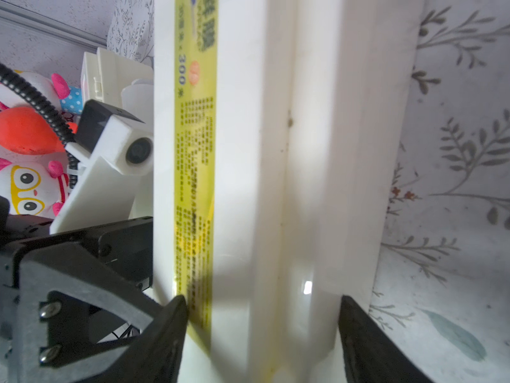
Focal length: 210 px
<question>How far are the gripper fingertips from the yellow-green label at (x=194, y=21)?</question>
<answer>114mm.</answer>
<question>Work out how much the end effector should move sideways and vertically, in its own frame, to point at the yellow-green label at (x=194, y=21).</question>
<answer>27mm to the left, then 104mm up.</answer>
